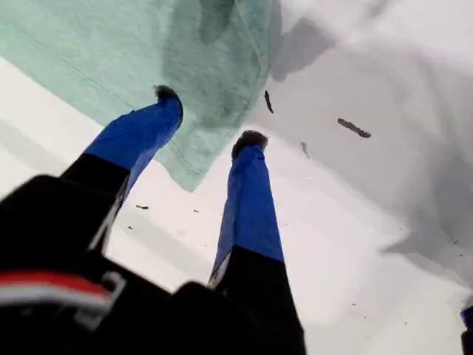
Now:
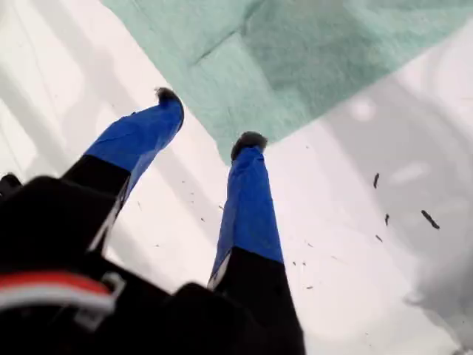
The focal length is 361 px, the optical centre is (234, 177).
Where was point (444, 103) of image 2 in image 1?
out of view
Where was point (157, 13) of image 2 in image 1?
out of view
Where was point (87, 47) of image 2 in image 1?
out of view
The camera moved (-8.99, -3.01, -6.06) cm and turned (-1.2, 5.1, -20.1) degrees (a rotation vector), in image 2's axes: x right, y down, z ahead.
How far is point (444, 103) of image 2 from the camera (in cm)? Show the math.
Same point in image 1: out of view, so can't triangulate
Depth ≈ 21.1 cm
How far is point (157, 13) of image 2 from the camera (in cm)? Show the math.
Same point in image 1: out of view, so can't triangulate
Depth ≈ 29.0 cm
